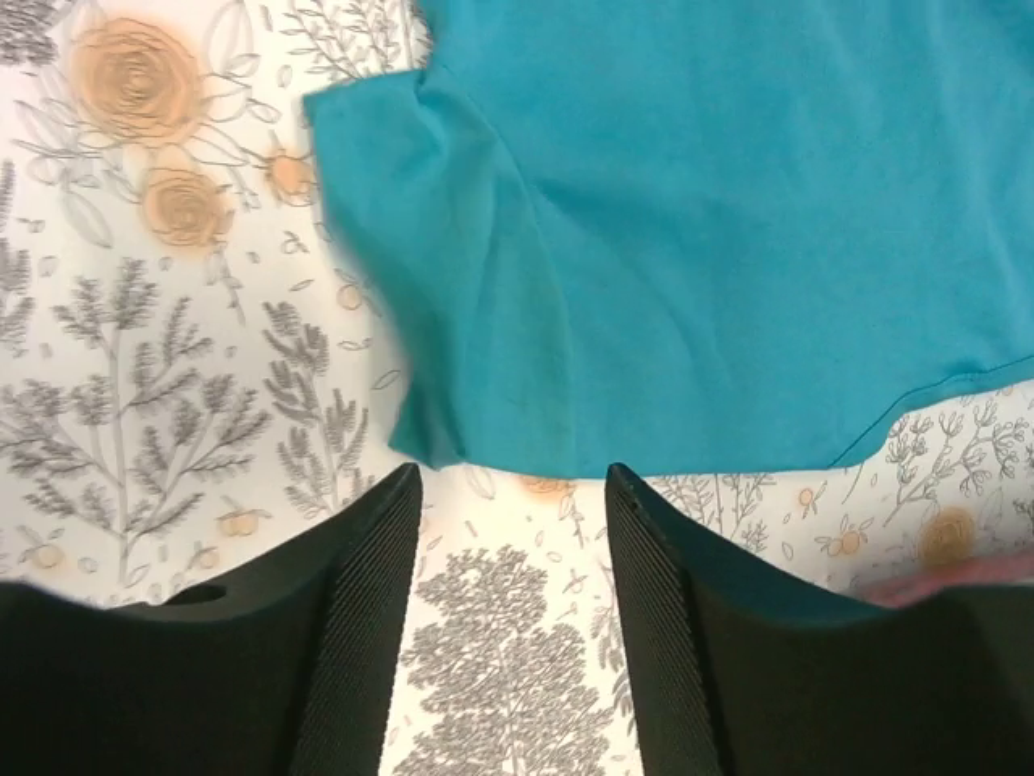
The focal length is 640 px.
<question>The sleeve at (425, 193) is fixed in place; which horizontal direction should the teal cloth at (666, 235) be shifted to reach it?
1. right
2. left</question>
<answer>2</answer>
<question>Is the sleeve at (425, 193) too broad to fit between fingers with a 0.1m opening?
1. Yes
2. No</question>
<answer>2</answer>
